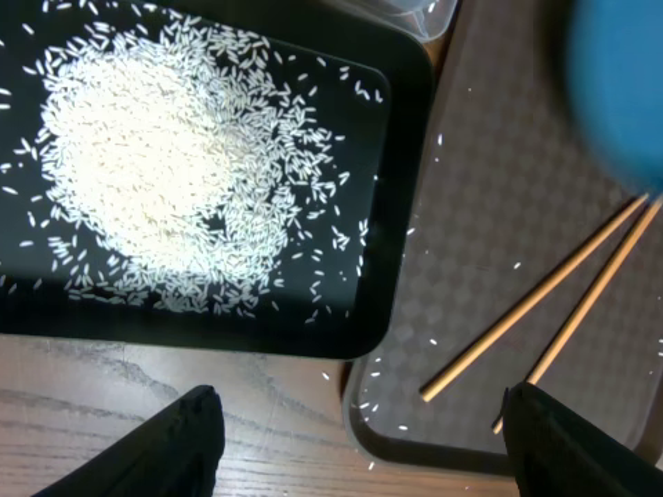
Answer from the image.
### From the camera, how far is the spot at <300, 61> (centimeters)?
Depth: 27 centimeters.

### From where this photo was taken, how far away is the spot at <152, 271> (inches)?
Roughly 10 inches.

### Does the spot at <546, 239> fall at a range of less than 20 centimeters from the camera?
no

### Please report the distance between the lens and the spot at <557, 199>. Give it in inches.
Approximately 13 inches.

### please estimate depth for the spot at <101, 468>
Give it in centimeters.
About 6 centimeters.

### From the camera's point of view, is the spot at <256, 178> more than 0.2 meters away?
yes

